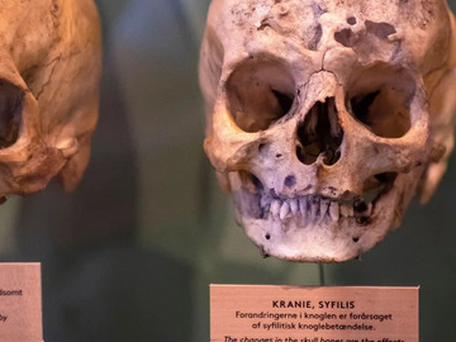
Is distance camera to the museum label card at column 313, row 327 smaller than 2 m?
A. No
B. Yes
B
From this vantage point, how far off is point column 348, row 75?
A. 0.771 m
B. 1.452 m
A
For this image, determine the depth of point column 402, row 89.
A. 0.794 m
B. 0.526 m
A
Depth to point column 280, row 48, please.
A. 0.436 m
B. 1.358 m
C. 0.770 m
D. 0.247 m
C
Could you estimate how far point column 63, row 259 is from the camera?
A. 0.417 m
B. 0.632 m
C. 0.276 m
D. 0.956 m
D
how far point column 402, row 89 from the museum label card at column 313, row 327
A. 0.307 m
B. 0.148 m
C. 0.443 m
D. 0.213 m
B
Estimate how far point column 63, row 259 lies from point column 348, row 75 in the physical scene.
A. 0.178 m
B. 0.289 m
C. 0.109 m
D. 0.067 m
B
